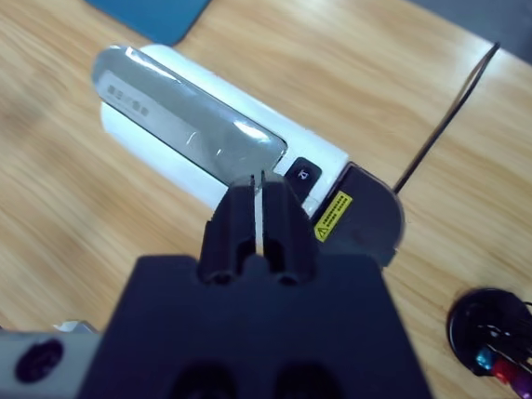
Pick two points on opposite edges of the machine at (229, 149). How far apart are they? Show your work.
Actual span ≈ 28.1 cm
Opposite edges: (93, 69), (394, 248)
Apparent span = √((394 - 93)² + (248 - 69)²) = 350 px
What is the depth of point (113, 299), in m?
0.425
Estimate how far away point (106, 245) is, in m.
0.437
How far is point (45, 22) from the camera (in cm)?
50.4
